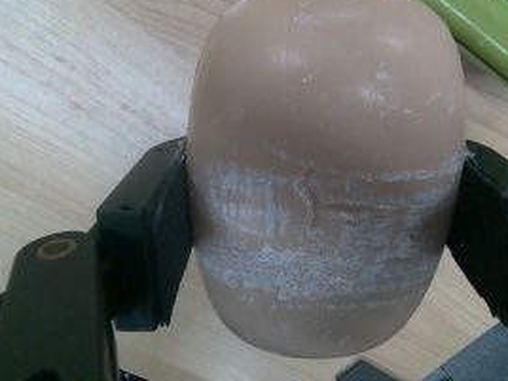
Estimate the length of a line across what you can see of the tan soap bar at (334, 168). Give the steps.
Real size ≈ 5.3 cm
Opposite edges: (188, 168), (459, 168)
Apparent size = 459 - 188 = 271 px
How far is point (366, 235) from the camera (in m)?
0.078
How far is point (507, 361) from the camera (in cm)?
117.6
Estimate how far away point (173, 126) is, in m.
0.155
